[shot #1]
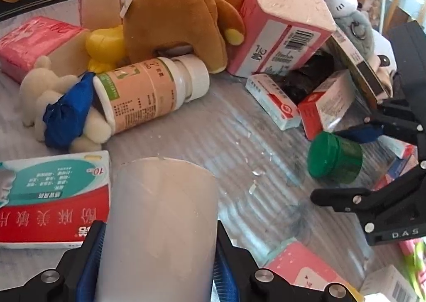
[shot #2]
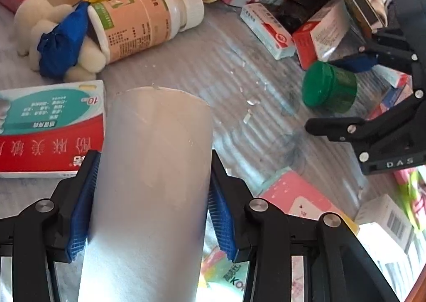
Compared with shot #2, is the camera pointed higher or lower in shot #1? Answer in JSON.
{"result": "higher"}
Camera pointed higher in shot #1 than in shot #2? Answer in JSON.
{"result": "yes"}
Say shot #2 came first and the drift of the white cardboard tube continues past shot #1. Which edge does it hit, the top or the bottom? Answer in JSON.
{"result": "the bottom"}
